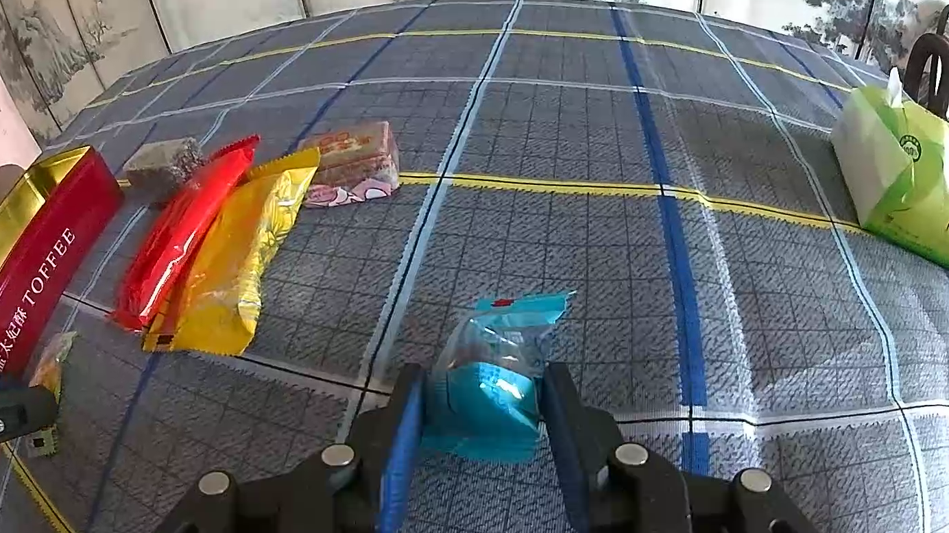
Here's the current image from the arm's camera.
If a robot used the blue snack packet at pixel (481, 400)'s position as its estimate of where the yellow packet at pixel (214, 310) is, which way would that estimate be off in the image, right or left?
Right.
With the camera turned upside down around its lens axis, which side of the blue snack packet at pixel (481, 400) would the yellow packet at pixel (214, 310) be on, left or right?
Right.
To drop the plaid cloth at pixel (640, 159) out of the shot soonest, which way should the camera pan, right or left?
Left.
